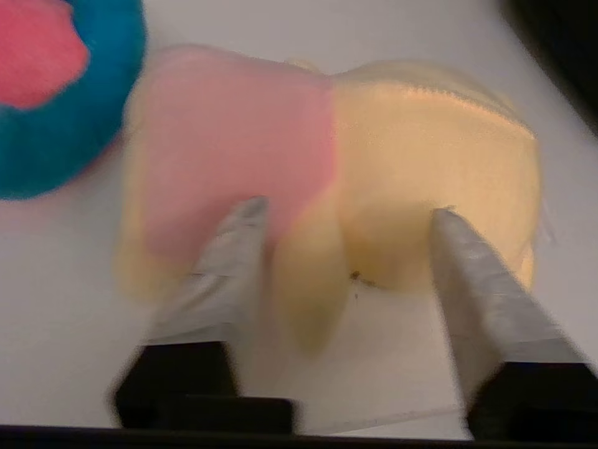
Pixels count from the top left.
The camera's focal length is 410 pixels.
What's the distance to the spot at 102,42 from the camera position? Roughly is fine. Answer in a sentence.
Judging by eye, the spot at 102,42 is 7 inches from the camera.
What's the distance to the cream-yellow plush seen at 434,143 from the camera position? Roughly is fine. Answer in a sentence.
Judging by eye, the cream-yellow plush seen at 434,143 is 6 inches from the camera.
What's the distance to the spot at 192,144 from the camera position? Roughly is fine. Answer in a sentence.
Judging by eye, the spot at 192,144 is 6 inches from the camera.
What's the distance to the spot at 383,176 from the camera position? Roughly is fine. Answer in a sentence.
Judging by eye, the spot at 383,176 is 6 inches from the camera.
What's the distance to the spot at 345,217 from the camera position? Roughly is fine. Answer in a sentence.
Judging by eye, the spot at 345,217 is 6 inches from the camera.
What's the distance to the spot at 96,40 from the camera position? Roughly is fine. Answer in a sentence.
Judging by eye, the spot at 96,40 is 6 inches from the camera.
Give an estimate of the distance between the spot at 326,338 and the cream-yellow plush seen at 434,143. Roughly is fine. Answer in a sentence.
Measured in 3D, the distance from the spot at 326,338 to the cream-yellow plush seen at 434,143 is 3 inches.
